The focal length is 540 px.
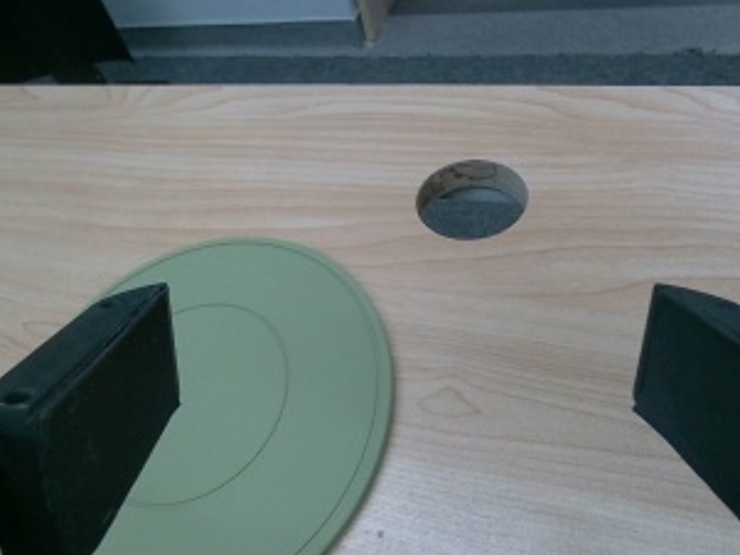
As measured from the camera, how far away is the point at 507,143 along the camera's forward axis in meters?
0.261

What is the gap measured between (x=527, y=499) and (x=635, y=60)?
1.260 meters

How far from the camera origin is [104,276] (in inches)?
10.32

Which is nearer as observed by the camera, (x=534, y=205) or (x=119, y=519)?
(x=119, y=519)

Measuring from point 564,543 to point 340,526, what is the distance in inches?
2.67

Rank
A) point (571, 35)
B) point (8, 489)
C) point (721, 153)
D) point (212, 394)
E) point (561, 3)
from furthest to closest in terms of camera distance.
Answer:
point (561, 3), point (571, 35), point (721, 153), point (212, 394), point (8, 489)

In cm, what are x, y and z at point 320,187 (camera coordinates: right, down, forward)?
(-2.5, -4.5, 26.8)

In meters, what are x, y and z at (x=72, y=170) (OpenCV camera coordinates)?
(-0.183, -0.066, 0.323)

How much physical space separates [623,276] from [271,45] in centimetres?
151.9

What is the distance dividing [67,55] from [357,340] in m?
1.452

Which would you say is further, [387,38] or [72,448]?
[387,38]

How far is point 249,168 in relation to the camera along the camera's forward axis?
29.0cm

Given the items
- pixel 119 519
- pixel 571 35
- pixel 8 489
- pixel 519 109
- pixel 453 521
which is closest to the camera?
pixel 8 489

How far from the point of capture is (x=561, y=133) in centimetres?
25.8

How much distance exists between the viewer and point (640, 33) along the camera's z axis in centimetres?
122.0

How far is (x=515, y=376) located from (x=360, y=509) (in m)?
0.070

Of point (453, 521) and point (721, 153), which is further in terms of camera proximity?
point (721, 153)

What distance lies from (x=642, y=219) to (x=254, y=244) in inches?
6.70

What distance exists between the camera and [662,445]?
168 millimetres

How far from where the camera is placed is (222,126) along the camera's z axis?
318 mm

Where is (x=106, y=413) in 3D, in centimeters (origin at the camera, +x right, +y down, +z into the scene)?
(-3.4, 1.8, 6.9)

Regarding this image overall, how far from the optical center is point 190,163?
0.303 m

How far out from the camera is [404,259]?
23.1cm
